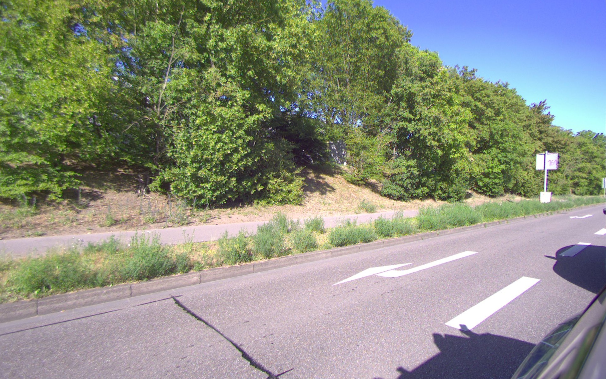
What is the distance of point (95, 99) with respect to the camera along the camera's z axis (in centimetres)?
847

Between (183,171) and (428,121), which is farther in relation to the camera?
(428,121)

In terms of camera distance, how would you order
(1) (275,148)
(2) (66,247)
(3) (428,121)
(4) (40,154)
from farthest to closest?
1. (3) (428,121)
2. (1) (275,148)
3. (4) (40,154)
4. (2) (66,247)

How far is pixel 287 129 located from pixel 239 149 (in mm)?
7934

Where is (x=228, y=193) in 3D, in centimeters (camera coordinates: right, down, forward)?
(-244, 25, 1079)

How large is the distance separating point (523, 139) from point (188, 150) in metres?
29.6

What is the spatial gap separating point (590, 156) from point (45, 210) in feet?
249

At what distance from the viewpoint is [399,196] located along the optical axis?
18.4 m

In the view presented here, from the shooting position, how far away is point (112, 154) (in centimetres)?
982

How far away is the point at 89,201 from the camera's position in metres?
9.02

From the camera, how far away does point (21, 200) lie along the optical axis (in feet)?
25.6

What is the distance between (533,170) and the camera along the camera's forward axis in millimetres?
33462

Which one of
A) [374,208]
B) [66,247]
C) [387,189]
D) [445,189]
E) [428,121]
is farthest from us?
[445,189]

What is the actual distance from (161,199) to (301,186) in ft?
20.0

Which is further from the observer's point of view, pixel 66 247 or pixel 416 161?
pixel 416 161

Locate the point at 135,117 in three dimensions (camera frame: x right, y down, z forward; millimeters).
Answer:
(-4827, -1936, 9280)

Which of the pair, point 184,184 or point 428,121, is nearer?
point 184,184

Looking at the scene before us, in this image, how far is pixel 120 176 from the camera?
1082 cm

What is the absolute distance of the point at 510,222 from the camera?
47.2 ft

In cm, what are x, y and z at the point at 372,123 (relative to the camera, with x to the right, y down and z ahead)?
(519, -428, 2218)

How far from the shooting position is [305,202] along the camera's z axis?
1373cm

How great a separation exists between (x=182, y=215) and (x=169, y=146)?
9.17 ft

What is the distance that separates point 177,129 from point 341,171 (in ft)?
36.5
